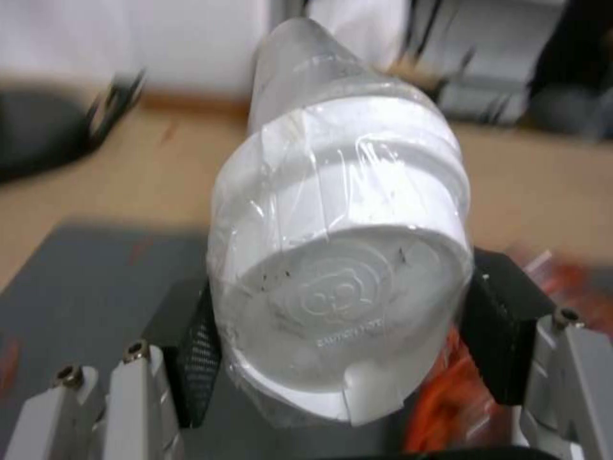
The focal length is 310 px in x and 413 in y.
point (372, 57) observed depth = 16.0 in.
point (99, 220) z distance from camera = 11.2 in.
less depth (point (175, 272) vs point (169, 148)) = Point (175, 272).
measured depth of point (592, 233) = 14.3 in.
